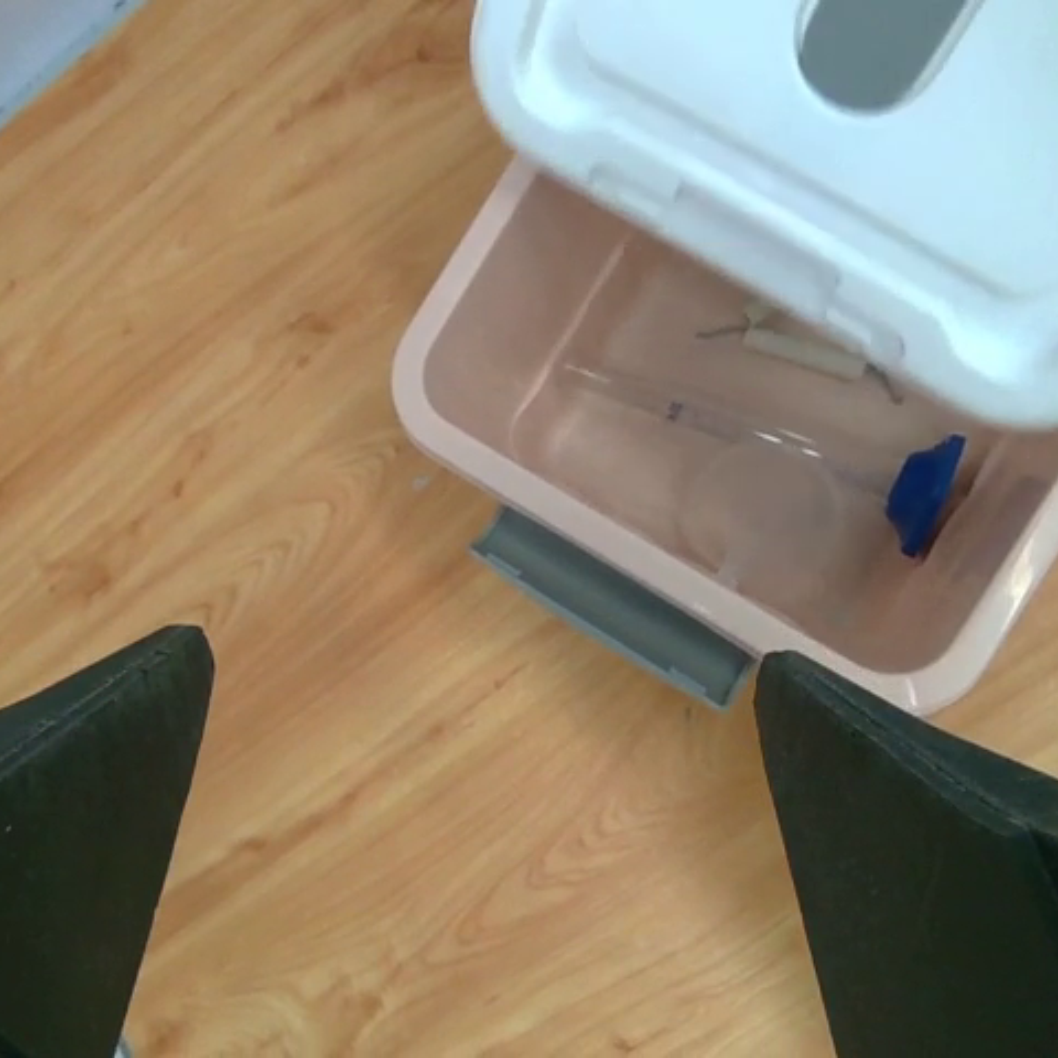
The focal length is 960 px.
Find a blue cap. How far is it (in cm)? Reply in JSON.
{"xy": [929, 472], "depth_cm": 37.8}
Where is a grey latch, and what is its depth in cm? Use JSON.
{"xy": [565, 578], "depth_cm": 32.5}
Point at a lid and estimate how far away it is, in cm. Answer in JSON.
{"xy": [999, 177], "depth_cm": 24.0}
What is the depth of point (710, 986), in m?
0.415
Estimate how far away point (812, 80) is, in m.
0.245
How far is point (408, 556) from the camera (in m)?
0.476
